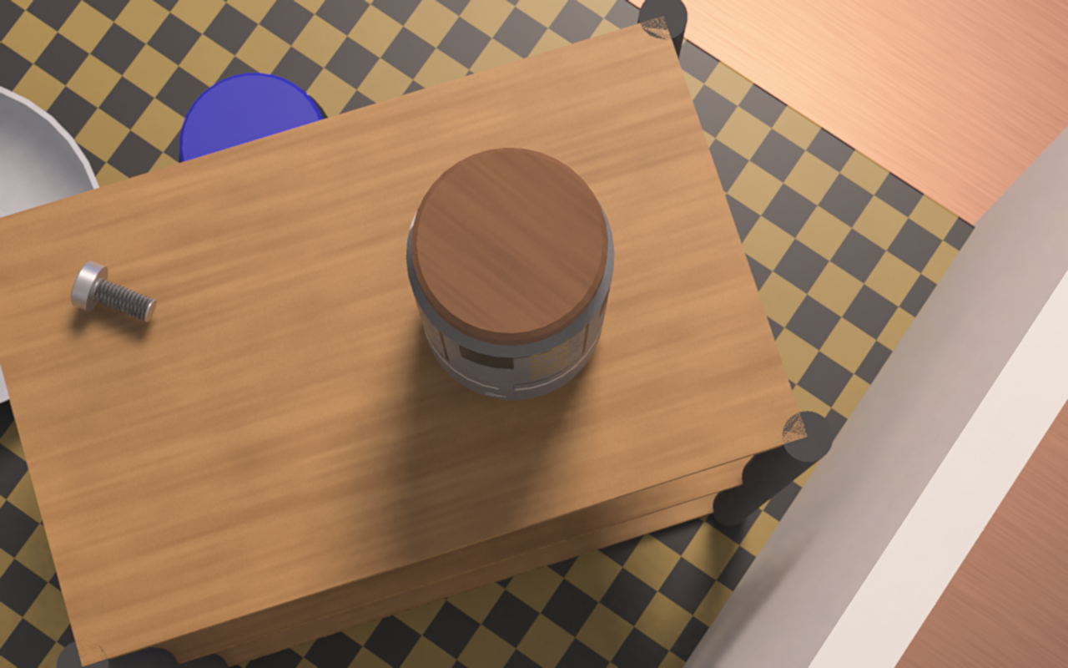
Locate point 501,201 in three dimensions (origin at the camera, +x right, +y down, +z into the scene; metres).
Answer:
(-0.011, -0.044, 0.659)

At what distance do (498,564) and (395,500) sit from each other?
0.306 metres

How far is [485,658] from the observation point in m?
1.065

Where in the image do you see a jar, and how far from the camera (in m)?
[511,272], 0.654 m

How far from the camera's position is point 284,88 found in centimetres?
100.2

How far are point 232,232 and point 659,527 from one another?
37.0cm

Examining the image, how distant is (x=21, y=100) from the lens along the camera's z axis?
1073mm

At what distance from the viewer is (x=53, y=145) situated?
108.3cm

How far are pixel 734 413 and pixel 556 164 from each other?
161 mm

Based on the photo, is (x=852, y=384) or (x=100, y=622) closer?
(x=100, y=622)

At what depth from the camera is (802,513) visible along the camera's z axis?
3.141 ft

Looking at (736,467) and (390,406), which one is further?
(736,467)

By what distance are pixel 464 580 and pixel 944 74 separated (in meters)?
1.152

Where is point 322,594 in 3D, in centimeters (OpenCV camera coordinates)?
(-9.8, 12.1, 91.3)

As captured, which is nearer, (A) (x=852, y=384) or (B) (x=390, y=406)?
(B) (x=390, y=406)

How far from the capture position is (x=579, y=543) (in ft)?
3.507

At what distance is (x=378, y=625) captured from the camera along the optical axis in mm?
1068

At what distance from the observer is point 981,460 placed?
566mm
